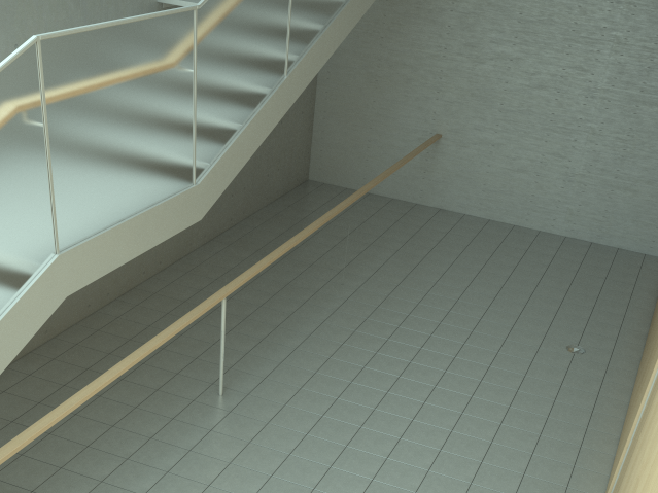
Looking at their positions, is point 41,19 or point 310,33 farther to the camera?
point 310,33

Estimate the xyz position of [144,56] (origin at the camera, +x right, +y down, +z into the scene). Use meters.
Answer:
(-1.02, -0.99, 5.48)

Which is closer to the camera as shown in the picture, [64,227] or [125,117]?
[64,227]

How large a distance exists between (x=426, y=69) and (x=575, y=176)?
2.16 meters

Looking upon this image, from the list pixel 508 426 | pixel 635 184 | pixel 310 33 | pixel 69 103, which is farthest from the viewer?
pixel 635 184

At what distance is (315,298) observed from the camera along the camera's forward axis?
8.99 meters

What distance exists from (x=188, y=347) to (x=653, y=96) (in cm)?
619

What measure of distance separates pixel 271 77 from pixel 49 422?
3.32 meters

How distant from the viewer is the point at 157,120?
224 inches

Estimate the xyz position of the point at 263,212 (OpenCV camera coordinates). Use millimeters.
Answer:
(-791, -371, 11247)

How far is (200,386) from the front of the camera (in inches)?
279

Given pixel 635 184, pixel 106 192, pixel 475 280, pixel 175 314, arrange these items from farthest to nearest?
pixel 635 184 → pixel 475 280 → pixel 175 314 → pixel 106 192

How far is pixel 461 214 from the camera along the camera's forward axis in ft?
39.3

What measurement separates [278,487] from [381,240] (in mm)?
5256

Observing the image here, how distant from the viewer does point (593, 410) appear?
24.3ft

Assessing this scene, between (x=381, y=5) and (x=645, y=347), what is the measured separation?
211 inches

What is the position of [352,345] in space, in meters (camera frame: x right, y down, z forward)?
(0.22, 0.85, 8.09)

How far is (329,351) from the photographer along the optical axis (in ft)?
26.0

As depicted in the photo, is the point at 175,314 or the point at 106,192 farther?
the point at 175,314

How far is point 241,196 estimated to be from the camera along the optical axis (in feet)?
35.3

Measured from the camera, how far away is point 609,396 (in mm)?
7662

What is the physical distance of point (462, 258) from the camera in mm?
10477

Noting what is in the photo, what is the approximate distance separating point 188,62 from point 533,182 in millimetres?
6553
